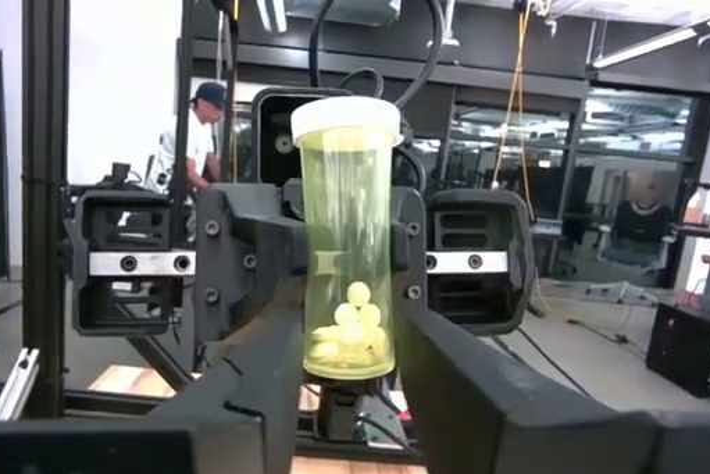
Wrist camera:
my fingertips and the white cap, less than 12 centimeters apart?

Yes.

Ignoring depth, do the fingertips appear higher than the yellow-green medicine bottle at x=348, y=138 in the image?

No.

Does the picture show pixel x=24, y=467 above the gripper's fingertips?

No.

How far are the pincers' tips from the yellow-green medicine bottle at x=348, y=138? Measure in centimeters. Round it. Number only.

4

